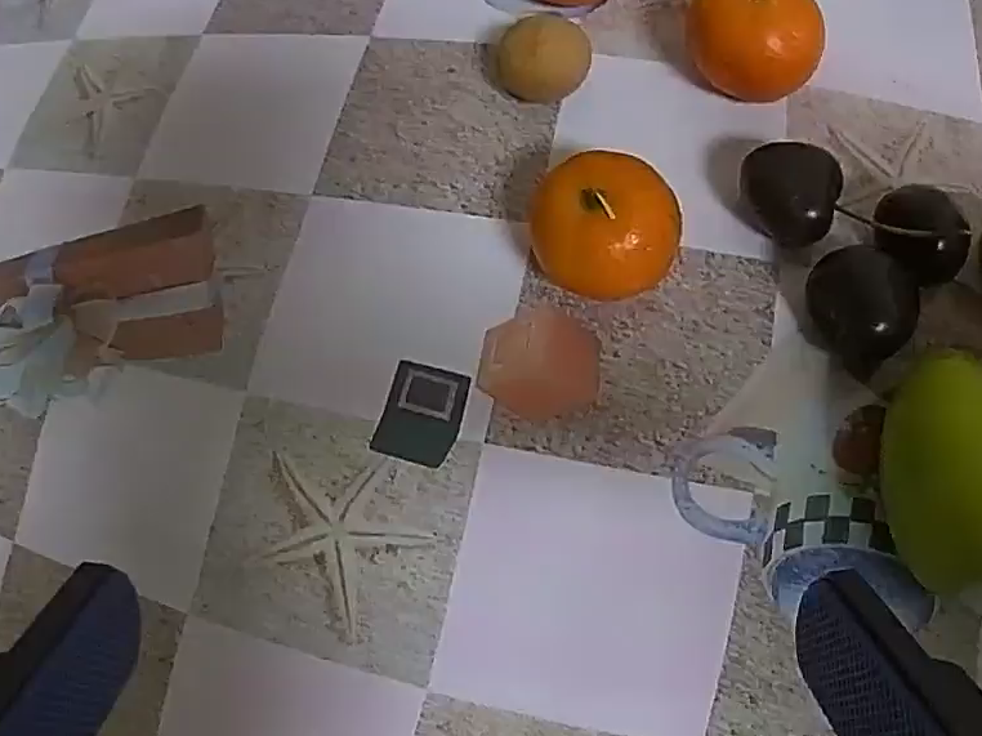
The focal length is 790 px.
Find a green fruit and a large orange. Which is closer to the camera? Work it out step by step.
Green fruit: at (951, 463), depth: about 14.3 cm
Large orange: at (608, 224), depth: about 17.8 cm
Depths: 14.3 < 17.8
Closer: green fruit
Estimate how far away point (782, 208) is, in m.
0.18
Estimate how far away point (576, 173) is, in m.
0.18
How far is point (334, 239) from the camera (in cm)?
22.2
